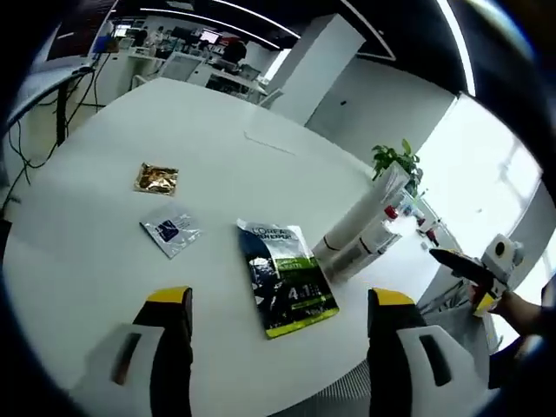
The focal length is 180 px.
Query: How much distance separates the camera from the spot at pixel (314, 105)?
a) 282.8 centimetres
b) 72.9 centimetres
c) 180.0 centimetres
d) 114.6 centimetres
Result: a
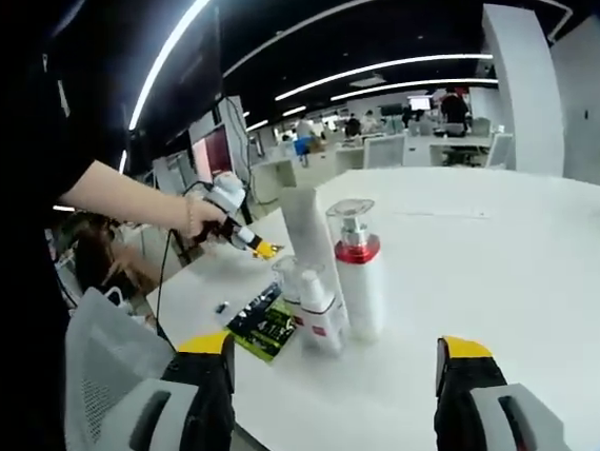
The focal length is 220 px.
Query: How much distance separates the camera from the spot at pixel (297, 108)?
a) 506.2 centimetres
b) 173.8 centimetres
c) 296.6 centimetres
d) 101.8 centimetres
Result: a
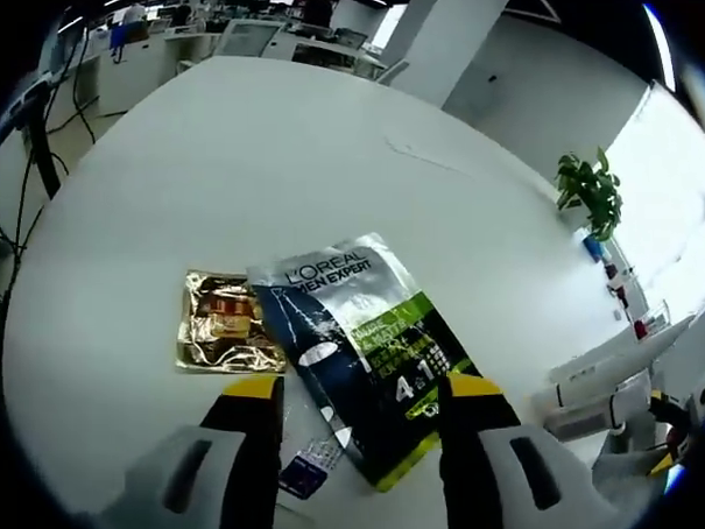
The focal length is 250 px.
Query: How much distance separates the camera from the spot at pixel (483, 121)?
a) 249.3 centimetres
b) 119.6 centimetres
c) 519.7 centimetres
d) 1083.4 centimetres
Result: a
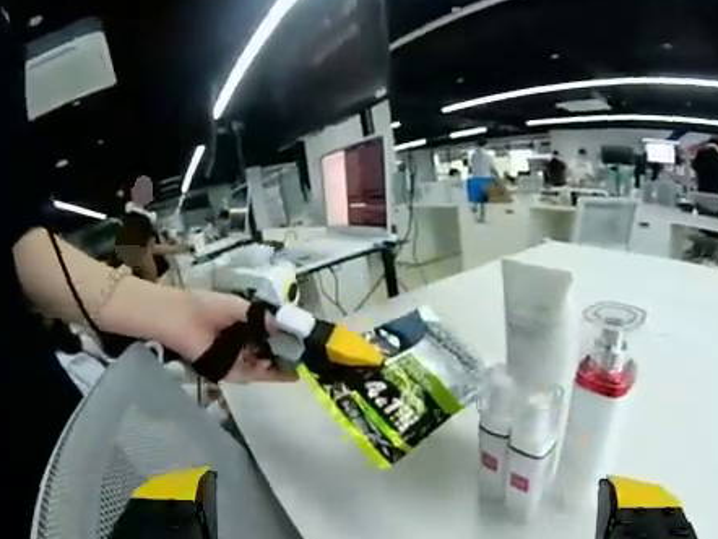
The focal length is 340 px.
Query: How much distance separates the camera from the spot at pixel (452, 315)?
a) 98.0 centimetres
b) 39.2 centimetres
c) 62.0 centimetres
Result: c
